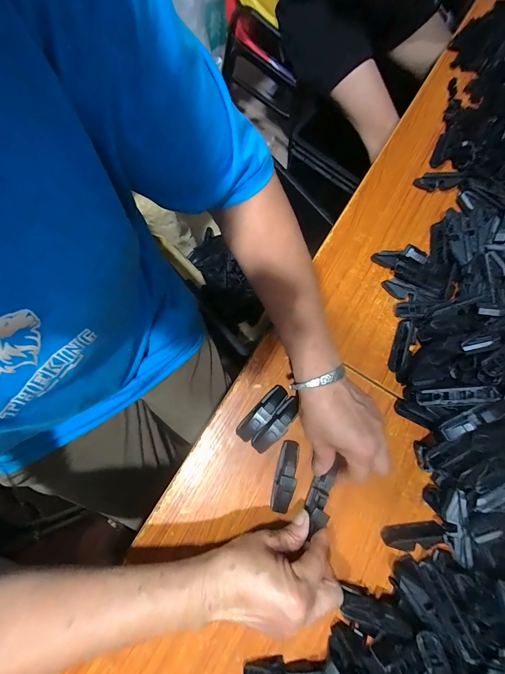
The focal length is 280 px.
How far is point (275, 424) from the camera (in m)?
0.320
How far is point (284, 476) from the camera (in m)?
0.308
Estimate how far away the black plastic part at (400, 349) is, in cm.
37.0
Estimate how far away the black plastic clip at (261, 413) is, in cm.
33.1
